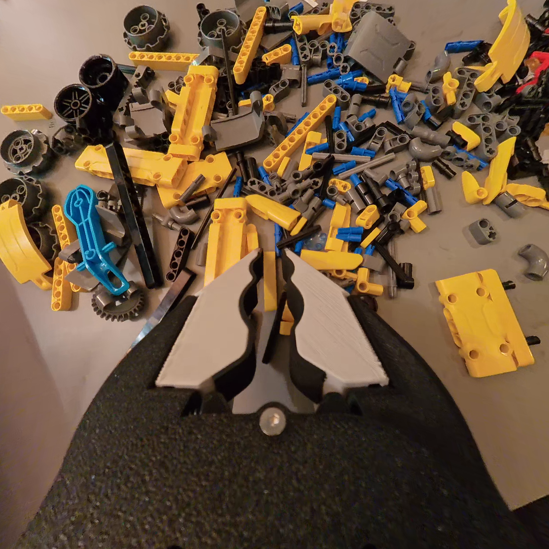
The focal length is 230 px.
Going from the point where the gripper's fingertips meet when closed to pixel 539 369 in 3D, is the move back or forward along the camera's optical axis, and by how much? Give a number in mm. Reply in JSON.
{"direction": "back", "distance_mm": 22}

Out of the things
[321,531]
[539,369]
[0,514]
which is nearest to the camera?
[321,531]

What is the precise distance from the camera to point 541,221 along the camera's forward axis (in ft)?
0.469

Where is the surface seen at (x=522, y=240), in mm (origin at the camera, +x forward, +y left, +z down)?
(142, -153, -21)

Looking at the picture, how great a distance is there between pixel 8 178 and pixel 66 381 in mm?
159

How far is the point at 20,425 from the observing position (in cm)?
16.0

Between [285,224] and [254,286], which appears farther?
[285,224]

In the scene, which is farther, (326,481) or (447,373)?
(447,373)

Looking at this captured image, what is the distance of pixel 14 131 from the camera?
0.596ft

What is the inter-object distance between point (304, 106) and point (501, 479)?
26.2cm

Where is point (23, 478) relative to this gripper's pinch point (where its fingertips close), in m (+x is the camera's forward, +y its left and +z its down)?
(0.001, 0.168, 0.151)

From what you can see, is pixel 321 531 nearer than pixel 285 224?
Yes

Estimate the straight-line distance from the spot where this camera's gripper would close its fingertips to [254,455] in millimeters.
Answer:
118

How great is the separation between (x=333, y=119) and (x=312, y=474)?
0.195 meters

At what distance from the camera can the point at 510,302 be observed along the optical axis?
0.138 m

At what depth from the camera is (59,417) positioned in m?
0.158

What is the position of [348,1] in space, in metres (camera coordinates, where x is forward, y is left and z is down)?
(0.179, -0.057, -0.212)

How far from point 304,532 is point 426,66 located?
0.838 feet

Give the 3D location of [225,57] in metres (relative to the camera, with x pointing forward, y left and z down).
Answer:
(0.168, 0.036, -0.158)

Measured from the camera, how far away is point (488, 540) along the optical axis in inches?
1.47

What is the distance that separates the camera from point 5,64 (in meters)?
0.215

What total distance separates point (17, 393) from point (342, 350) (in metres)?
0.232

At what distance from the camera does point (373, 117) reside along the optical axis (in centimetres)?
16.7

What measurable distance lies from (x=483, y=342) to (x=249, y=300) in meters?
0.134

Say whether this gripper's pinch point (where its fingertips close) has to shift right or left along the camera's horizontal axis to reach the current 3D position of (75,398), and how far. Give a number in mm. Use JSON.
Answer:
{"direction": "left", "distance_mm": 137}

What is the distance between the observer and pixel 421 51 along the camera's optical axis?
17.0 centimetres

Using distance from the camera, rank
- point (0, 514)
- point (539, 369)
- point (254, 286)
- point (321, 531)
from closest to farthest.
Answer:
point (321, 531) < point (254, 286) < point (539, 369) < point (0, 514)
